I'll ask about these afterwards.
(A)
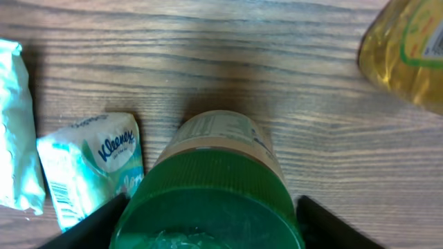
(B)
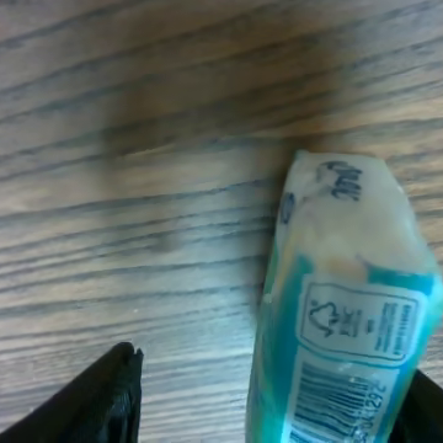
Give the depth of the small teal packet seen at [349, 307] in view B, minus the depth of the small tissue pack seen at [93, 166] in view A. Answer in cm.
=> -4 cm
